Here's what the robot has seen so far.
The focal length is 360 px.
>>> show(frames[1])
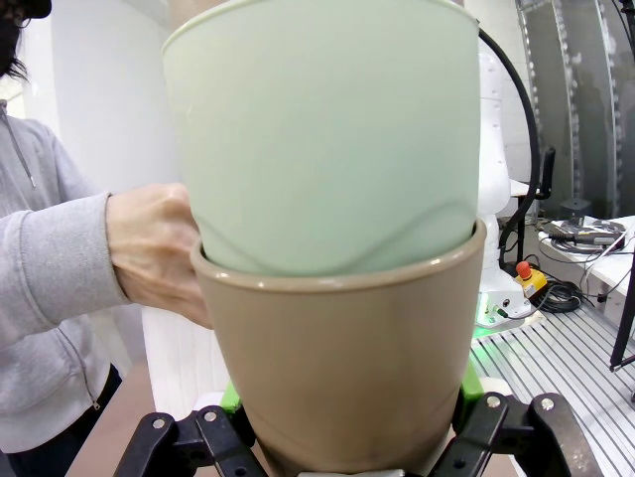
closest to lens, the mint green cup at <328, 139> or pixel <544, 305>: the mint green cup at <328, 139>
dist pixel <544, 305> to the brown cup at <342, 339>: 96.5 cm
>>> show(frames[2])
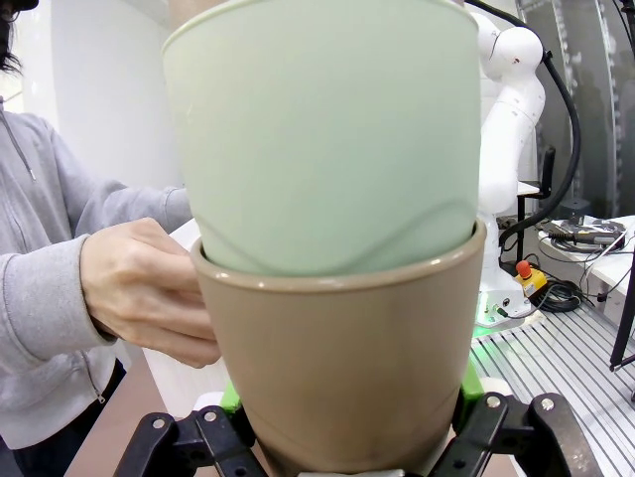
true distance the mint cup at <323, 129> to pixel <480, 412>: 8.3 cm
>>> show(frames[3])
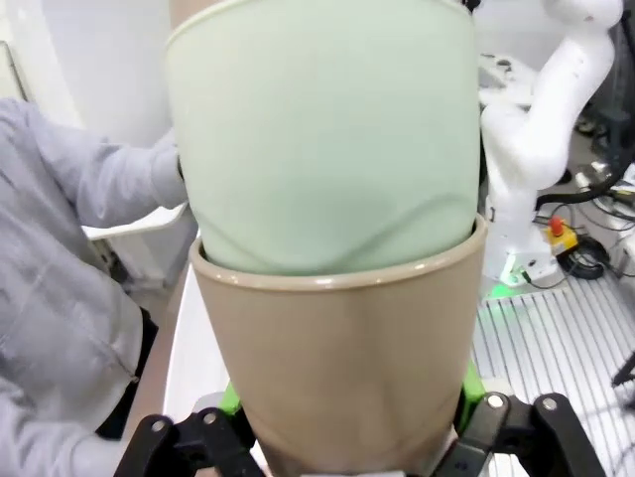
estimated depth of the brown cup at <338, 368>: 7.2 cm
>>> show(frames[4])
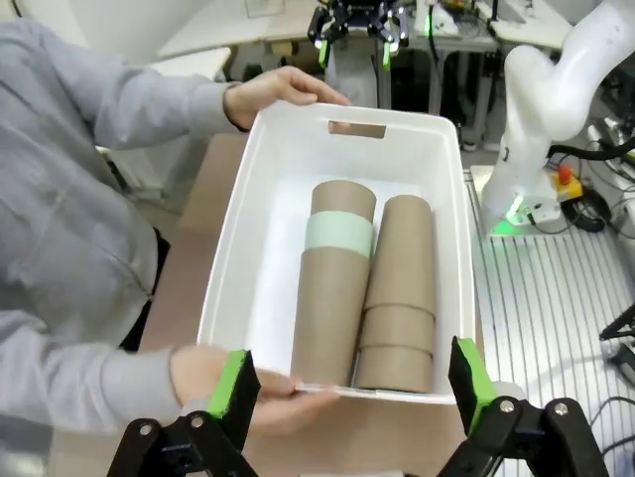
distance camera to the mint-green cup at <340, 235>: 37.3 cm
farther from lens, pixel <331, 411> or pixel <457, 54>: pixel <457, 54>
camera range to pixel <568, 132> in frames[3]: 52.3 cm
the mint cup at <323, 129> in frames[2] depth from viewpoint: 5.9 cm
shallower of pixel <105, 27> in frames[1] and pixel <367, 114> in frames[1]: pixel <367, 114> in frames[1]
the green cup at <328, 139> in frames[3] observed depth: 6.0 cm
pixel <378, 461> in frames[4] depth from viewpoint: 44.5 cm
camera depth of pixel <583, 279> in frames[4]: 69.7 cm
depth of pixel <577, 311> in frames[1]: 76.7 cm
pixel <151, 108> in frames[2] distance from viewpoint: 266.9 cm
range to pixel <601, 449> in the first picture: 39.2 cm
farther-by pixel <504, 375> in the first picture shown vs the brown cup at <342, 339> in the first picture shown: 56.5 cm
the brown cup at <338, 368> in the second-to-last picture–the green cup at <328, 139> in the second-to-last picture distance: 4.5 cm
